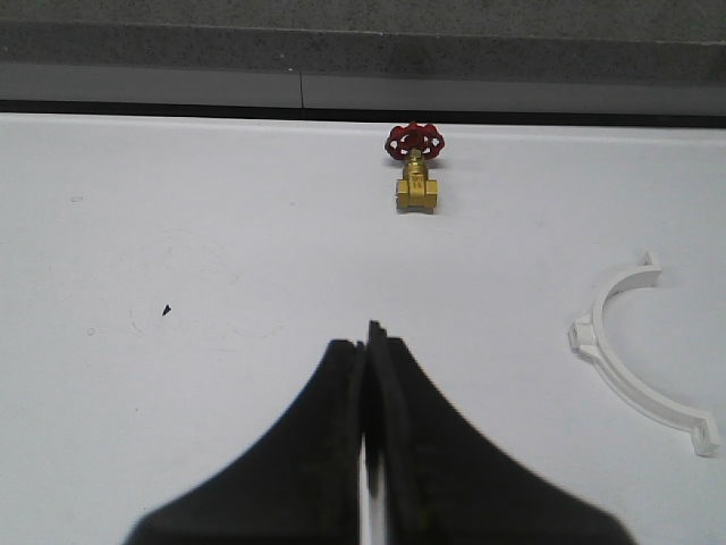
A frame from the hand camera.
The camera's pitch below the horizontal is 52°.
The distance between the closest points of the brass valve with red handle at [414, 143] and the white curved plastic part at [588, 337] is 14.2 cm.
